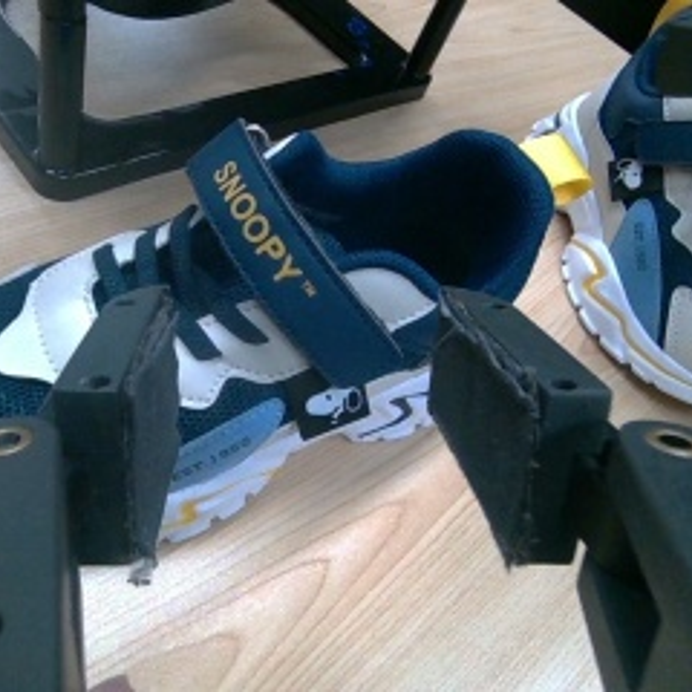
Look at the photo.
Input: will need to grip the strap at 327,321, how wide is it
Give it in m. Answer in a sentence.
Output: Measured across, the strap at 327,321 comes to 0.020 m.
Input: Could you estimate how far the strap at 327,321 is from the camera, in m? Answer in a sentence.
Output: Looking through the camera, the strap at 327,321 is about 0.160 m away.
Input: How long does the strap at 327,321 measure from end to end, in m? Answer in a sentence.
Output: Measured along its longest side, the strap at 327,321 is about 0.077 m.
